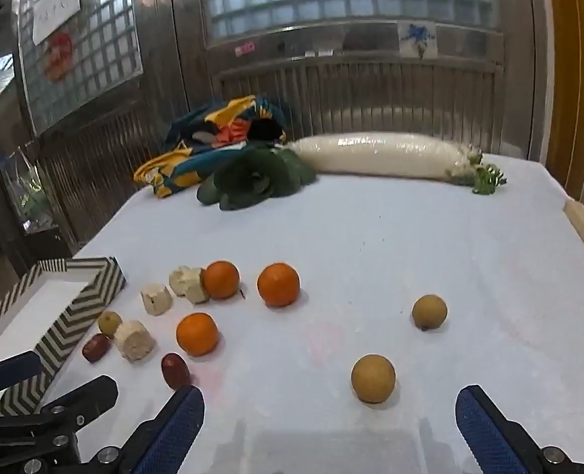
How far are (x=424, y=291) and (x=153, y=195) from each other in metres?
0.563

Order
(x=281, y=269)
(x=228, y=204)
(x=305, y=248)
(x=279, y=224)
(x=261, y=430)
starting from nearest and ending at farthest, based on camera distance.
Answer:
1. (x=261, y=430)
2. (x=281, y=269)
3. (x=305, y=248)
4. (x=279, y=224)
5. (x=228, y=204)

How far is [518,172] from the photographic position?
0.456 metres

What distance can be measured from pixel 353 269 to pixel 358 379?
0.424ft

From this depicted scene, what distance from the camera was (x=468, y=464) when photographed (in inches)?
4.30

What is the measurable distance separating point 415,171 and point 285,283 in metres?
0.305

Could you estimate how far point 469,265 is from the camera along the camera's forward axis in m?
0.251

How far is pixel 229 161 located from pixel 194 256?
0.471 feet

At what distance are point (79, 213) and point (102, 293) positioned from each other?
97.1cm

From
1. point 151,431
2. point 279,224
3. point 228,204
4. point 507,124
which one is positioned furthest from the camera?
point 507,124

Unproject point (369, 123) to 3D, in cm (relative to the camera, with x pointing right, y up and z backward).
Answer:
(16.0, 25.4, -63.6)

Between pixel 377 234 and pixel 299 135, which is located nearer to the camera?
pixel 377 234

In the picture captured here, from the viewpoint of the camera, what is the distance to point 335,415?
155mm

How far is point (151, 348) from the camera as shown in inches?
8.93

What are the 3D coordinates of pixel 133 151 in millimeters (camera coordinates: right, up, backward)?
(-465, 271, -814)

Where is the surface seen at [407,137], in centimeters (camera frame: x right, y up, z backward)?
(16.8, 15.8, -43.4)

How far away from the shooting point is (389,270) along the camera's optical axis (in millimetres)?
264

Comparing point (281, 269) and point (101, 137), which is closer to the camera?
point (281, 269)

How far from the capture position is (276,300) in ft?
0.782

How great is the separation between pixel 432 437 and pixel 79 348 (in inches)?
12.29

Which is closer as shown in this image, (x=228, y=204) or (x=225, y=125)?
(x=228, y=204)

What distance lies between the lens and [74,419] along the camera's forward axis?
9.7 cm

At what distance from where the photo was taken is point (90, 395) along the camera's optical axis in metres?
0.117
